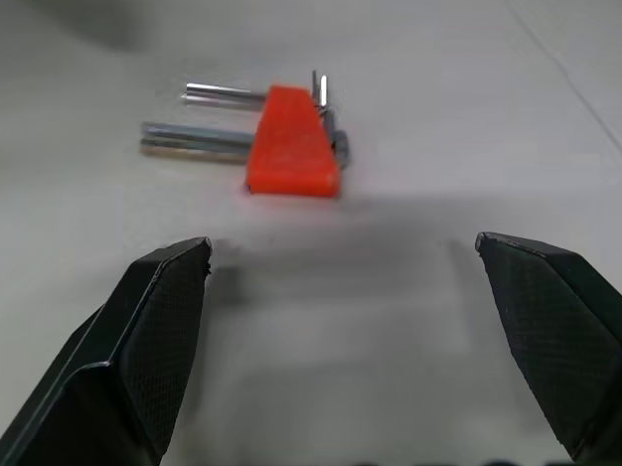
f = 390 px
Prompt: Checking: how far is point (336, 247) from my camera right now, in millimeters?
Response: 114mm or so.

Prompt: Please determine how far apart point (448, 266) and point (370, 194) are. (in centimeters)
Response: Best guess: 3cm.

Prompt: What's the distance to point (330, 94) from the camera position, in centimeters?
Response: That's 14cm.

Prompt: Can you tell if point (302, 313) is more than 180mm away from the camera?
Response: nope

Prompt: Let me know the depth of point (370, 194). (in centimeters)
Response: Its depth is about 12cm.

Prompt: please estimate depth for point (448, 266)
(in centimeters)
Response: Depth: 11cm.

